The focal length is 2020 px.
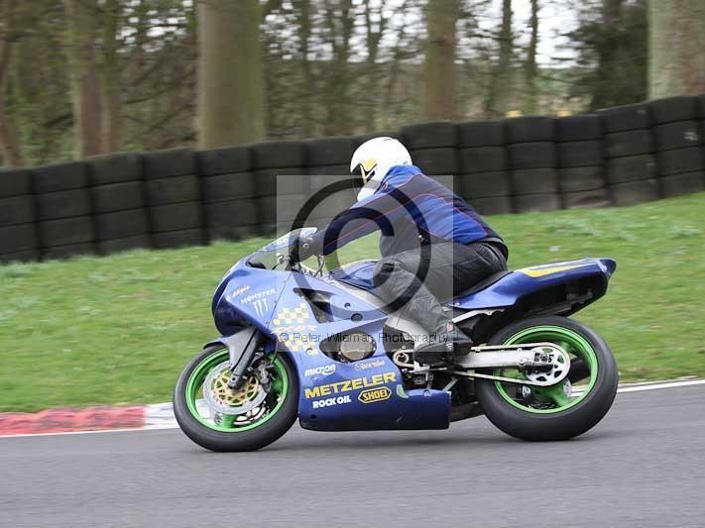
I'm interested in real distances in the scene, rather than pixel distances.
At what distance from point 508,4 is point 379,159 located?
31.3 meters

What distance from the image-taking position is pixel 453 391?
11497 mm

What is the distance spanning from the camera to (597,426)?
1174 cm

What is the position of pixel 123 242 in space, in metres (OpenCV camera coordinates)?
(-2.72, -0.26, 23.95)

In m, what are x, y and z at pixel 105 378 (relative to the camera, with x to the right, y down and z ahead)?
(-1.97, 0.92, 16.12)

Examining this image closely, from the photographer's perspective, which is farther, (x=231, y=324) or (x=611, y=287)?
(x=611, y=287)

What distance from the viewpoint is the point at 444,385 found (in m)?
11.4

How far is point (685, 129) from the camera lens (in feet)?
82.9

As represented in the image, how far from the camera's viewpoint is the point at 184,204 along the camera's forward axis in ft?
78.9

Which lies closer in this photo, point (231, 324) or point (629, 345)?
point (231, 324)

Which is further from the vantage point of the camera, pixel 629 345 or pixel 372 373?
pixel 629 345

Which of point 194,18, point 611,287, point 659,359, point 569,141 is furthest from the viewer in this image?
point 194,18

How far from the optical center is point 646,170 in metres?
25.5

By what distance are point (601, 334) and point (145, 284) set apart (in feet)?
20.2

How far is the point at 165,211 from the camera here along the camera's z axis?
2408 centimetres

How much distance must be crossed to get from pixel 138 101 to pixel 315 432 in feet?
102

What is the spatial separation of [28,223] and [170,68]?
63.4 feet

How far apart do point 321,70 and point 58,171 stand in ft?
64.3

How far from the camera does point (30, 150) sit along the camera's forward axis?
43.3m

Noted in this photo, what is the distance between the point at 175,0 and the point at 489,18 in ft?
23.6

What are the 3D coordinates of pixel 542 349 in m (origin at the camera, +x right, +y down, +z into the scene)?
(1.04, 0.47, 11.03)

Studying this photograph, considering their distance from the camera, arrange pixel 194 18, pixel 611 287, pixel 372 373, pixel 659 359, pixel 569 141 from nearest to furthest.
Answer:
pixel 372 373
pixel 659 359
pixel 611 287
pixel 569 141
pixel 194 18

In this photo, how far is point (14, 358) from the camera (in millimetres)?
17471
